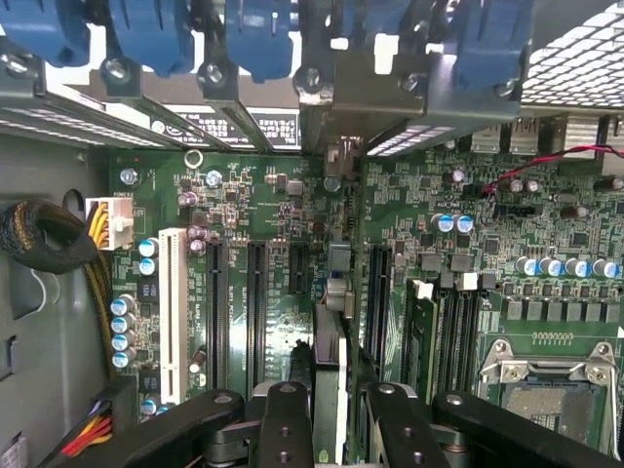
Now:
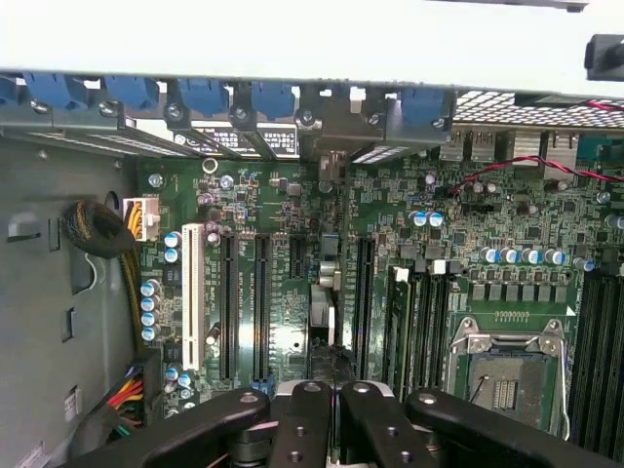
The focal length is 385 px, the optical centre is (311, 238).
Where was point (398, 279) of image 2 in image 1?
[420, 296]
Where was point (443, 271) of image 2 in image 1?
[474, 286]
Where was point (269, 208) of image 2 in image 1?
[265, 209]
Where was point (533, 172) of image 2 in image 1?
[585, 166]
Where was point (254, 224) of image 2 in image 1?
[247, 229]
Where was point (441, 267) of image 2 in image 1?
[471, 282]
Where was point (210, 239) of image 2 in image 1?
[193, 247]
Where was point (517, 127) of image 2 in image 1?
[571, 110]
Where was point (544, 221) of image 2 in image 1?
[593, 226]
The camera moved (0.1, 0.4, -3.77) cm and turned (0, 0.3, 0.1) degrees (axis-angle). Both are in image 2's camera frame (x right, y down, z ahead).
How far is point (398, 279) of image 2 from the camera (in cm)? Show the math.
Same point in image 1: (420, 296)
Lens distortion: small
Without the rotation = (420, 296) rotated by (0, -0.3, -0.1) degrees = (418, 296)
Parallax in x = 418 − 398 = 20 px
Pixels from centre = 418 − 311 = 107 px
Depth = (focal length × move right − pixels from centre × move ahead) / parallax = (385 × 0.1 − 107 × (-3.77)) / 20 = (38.5 − (-403.39)) / 20 = 441.89 / 20 = 22.1 cm
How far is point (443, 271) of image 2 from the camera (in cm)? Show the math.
Same point in image 1: (474, 286)
Lens distortion: small
Without the rotation = (474, 286) rotated by (0, -0.3, -0.1) degrees = (472, 286)
Parallax in x = 472 − 443 = 29 px
Pixels from centre = 472 − 311 = 161 px
Depth = (focal length × move right − pixels from centre × move ahead) / parallax = (385 × 0.1 − 161 × (-3.77)) / 29 = (38.5 − (-606.97)) / 29 = 645.47 / 29 = 22.3 cm
